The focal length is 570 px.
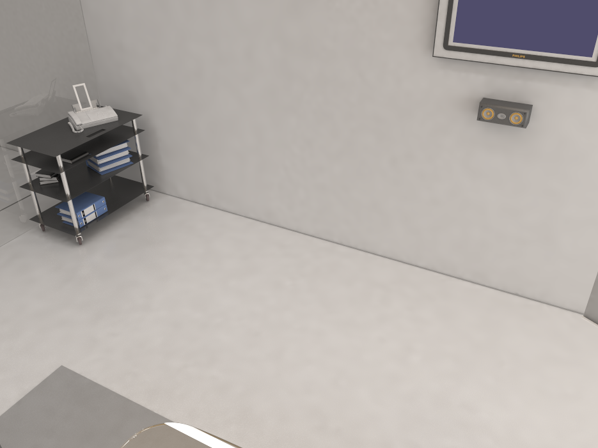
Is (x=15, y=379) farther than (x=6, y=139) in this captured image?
No

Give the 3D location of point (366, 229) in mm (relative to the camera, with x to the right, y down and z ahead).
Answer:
(544, 46, 4570)

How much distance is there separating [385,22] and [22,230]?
3.52 m

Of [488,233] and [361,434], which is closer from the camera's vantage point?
[361,434]

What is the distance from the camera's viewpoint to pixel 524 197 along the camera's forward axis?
3.81 m

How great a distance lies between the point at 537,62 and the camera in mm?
3330

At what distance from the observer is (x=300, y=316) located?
4002 mm

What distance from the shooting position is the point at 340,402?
3.35m

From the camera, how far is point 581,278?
3890 mm

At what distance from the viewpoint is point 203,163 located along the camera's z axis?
5.11m

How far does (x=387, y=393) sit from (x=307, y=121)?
208 cm

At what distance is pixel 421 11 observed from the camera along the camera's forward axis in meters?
3.56

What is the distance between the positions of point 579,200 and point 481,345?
1.11 m

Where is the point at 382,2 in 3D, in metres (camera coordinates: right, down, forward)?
(0.53, -1.42, 3.65)

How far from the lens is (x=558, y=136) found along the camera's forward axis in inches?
139

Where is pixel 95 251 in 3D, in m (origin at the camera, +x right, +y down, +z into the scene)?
(-1.70, 0.23, 4.71)

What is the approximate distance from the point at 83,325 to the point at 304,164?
2049 mm

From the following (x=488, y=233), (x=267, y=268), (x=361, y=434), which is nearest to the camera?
(x=361, y=434)

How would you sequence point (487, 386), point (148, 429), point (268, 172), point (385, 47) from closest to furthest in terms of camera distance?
point (148, 429) → point (487, 386) → point (385, 47) → point (268, 172)

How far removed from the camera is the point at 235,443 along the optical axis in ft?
10.2

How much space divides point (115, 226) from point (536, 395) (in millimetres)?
3607

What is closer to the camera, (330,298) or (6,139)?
(330,298)

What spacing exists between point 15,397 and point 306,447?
5.85 ft
